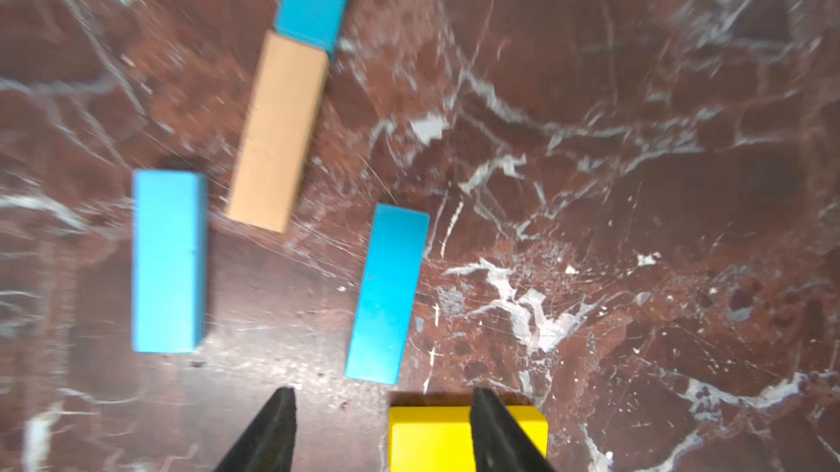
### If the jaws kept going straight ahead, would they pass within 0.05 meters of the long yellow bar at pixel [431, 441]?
no

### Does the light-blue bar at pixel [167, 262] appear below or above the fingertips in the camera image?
above

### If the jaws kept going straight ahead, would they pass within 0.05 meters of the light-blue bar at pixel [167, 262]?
no

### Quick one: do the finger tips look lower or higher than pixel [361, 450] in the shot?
higher

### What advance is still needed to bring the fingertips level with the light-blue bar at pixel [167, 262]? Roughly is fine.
0.08 meters

